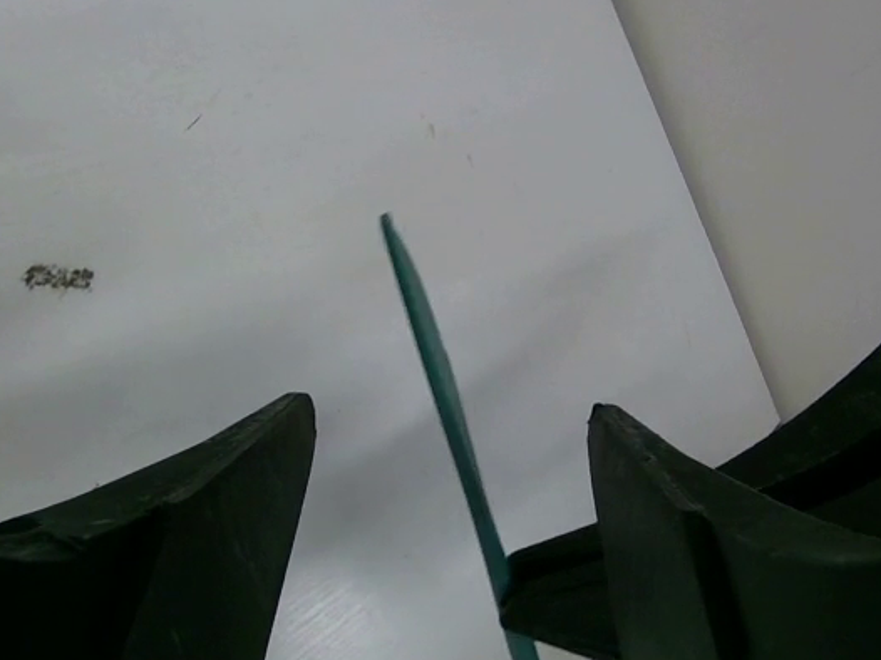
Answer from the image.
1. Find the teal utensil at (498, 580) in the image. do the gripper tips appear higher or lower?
higher
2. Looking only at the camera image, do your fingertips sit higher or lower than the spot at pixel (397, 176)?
lower
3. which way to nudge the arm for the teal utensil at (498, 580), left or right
right
